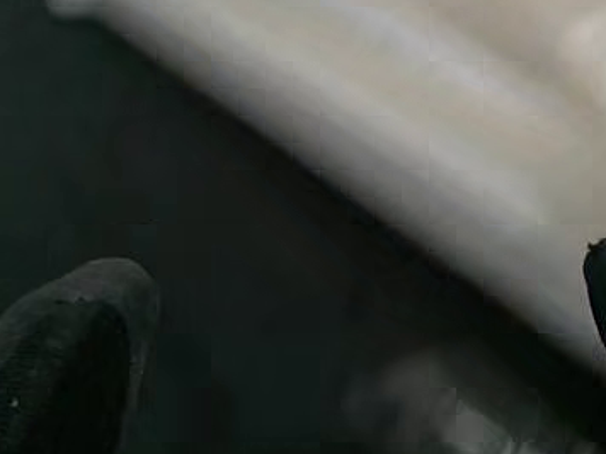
From where the picture was taken, the surface at [7, 446] is about 62 mm away.
From where the picture was taken, the surface at [356, 340] is about 242 mm away.
From where the picture was taken, the surface at [22, 334] is about 74 mm away.
From where the picture was taken, the surface at [135, 339] is about 91 mm away.
From where the picture was taken, the surface at [302, 378] is about 233 mm away.
From where the picture was taken, the surface at [36, 208] is about 318 mm away.
